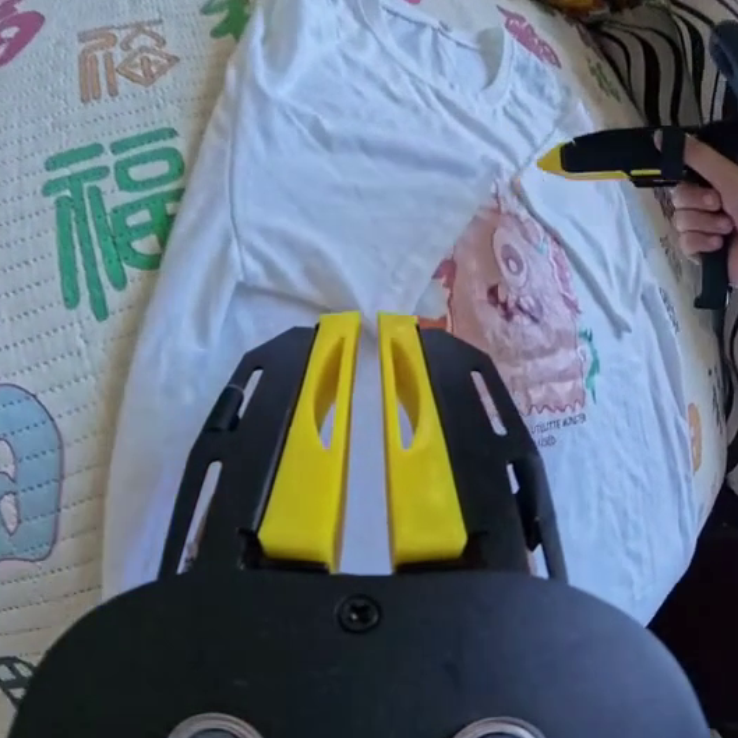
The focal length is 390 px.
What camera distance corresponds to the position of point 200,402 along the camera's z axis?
0.186 meters

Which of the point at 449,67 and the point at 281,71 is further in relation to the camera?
the point at 449,67

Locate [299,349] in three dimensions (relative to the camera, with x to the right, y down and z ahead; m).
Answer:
(-0.019, -0.005, 0.105)

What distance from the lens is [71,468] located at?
0.509 ft

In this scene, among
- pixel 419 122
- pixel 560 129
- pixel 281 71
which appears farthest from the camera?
pixel 560 129

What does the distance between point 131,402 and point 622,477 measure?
0.391 meters

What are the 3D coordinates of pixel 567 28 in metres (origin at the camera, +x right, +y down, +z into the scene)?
(0.408, -0.666, 0.528)

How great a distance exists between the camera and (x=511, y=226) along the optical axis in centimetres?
29.8

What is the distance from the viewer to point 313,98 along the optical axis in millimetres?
231

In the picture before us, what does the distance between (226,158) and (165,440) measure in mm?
163

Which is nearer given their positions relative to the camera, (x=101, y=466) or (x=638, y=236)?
(x=101, y=466)

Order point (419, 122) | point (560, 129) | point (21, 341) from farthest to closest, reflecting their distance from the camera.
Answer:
1. point (560, 129)
2. point (419, 122)
3. point (21, 341)

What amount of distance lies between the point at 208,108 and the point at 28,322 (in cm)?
16.8

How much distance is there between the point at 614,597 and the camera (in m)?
0.302

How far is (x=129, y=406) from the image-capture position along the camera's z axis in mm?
171

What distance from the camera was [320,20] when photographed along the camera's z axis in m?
0.243

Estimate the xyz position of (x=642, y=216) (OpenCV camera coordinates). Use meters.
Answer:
(0.394, -0.202, 0.449)

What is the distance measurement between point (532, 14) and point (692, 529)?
0.841 meters

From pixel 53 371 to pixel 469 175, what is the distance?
315 millimetres

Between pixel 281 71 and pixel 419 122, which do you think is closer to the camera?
pixel 281 71

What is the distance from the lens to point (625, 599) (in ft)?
1.010

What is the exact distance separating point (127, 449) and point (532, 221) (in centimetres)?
34.5

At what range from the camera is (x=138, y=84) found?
0.182 meters
